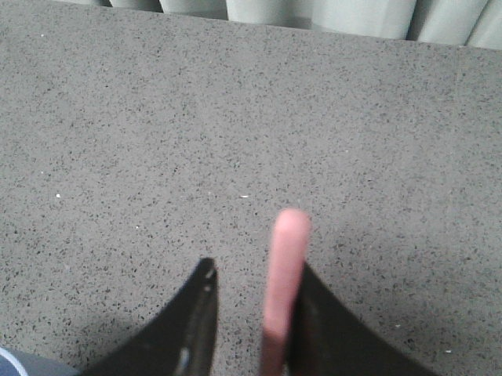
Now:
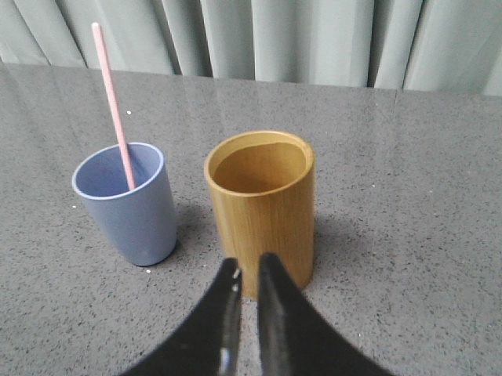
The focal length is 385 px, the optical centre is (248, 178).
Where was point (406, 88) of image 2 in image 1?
[474, 45]
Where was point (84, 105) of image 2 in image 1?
out of view
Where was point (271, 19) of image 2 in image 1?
out of view
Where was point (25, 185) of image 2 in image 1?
out of view
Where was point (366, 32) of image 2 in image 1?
out of view
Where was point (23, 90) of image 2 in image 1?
out of view
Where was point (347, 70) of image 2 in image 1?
[381, 15]
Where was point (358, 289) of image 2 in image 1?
out of view
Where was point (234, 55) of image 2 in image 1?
out of view
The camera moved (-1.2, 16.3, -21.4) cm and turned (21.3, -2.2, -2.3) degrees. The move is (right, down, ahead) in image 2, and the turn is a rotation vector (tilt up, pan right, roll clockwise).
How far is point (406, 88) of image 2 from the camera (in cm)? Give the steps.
Same point in image 1: (474, 45)
Lens distortion: small
Corrected for the turn = (474, 45) rotated by (-21.3, 2.2, 2.3) degrees = (484, 201)
Disparity in y = 201 - 88 = 113 px
Pixels from centre = 201 - 178 = 23 px
Depth = (focal length × move down - pixels from centre × move ahead) / disparity = (385 × 16.3 - 23 × (-21.4)) / 113 = (6275.5 - (-492.2)) / 113 = 6767.7 / 113 = 59.9 cm
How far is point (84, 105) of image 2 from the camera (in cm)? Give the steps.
Same point in image 1: out of view, so can't triangulate
Estimated depth ≈ 66.8 cm
